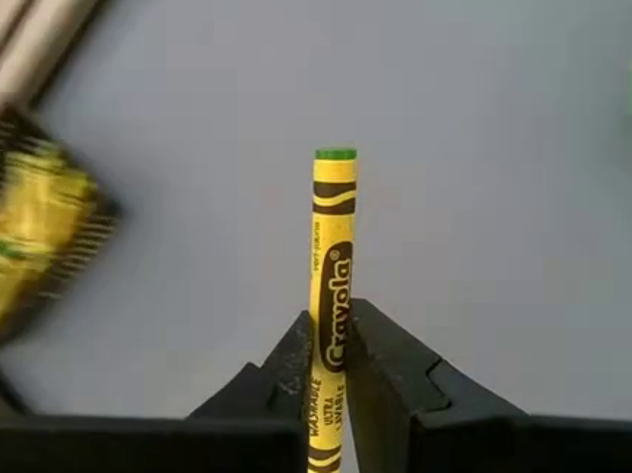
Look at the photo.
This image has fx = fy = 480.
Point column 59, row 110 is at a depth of 33.2 centimeters.
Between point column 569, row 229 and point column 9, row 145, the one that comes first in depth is point column 569, row 229.
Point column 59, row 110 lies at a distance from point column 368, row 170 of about 23.1 centimeters.
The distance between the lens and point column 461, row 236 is 26.9 centimeters.
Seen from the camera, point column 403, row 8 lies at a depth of 29.7 centimeters.
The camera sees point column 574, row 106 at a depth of 27.0 centimeters.
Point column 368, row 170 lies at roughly 28.4 centimeters from the camera.
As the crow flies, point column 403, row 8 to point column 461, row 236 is 14.4 centimeters.
